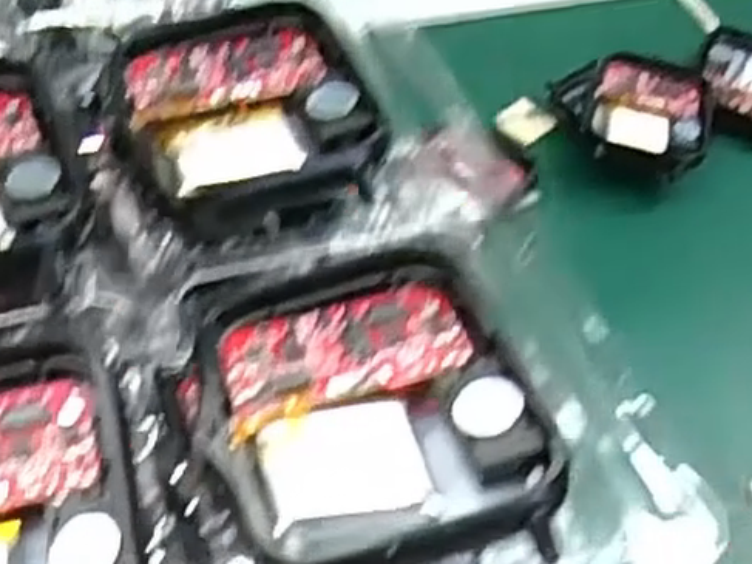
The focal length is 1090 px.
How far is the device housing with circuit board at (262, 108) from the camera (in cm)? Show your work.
Endpoints: (108, 133), (388, 133)
Actual span ≈ 4.3 cm
Span in the image = 388 − 108 = 280 px
Depth = focal length × actual span ÷ span in the image = 1090 × 4.3 ÷ 280 = 16.7 cm
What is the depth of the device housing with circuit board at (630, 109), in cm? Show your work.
Endpoints: (549, 101), (712, 101)
Actual span ≈ 5.2 cm
Span in the image = 712 − 549 = 163 px
Depth = focal length × actual span ÷ span in the image = 1090 × 5.2 ÷ 163 = 34.8 cm
